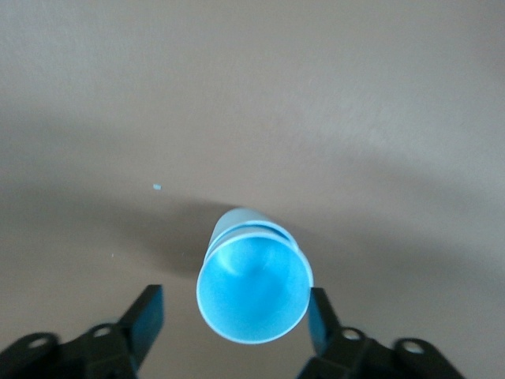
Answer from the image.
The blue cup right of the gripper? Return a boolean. true
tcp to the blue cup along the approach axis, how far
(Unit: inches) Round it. 5
